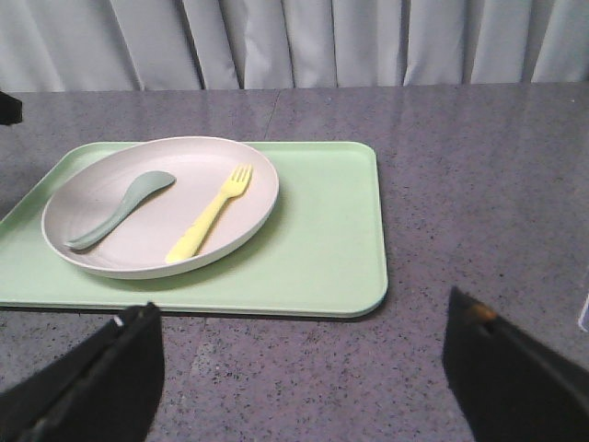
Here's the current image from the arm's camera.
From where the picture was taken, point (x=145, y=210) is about forty-six centimetres away.
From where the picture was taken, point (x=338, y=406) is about twenty-nine centimetres away.
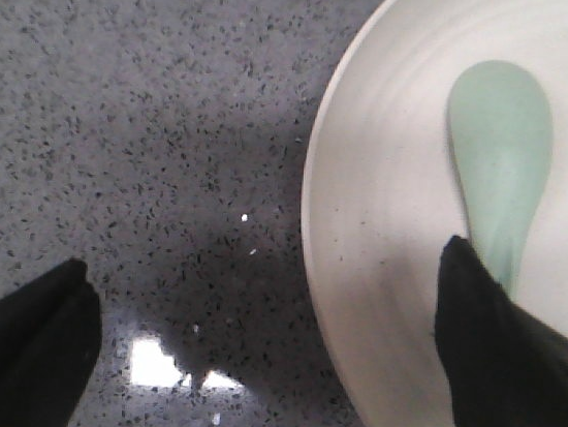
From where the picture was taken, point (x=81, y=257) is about twenty centimetres away.
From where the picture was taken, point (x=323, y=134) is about seventeen centimetres away.
